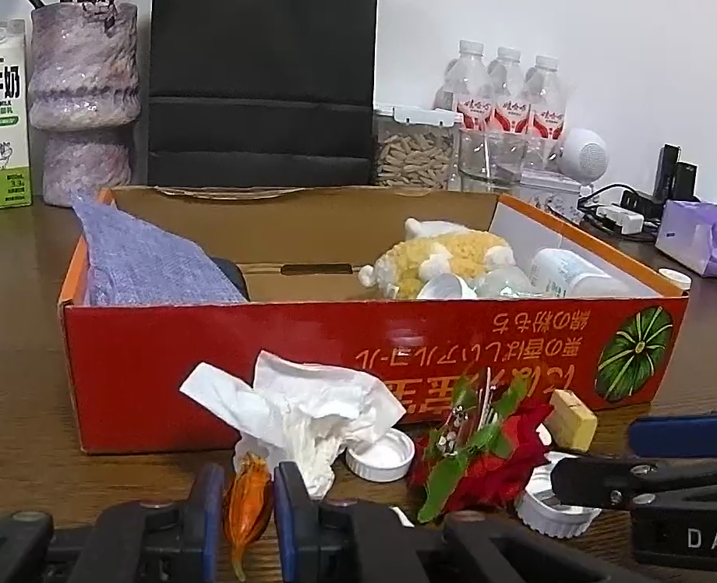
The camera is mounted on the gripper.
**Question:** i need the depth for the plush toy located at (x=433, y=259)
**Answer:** Around 37.0 cm.

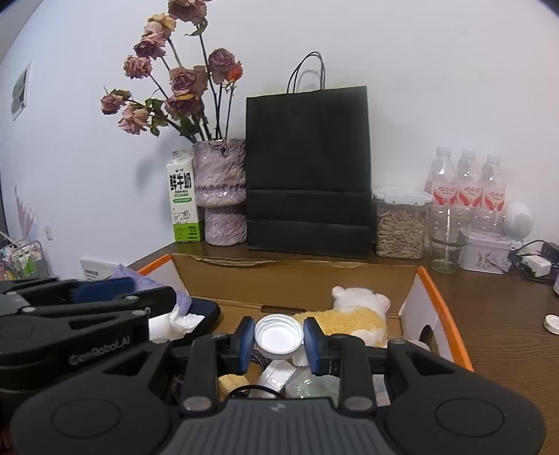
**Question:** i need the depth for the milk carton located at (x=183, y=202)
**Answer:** Around 65.5 cm.

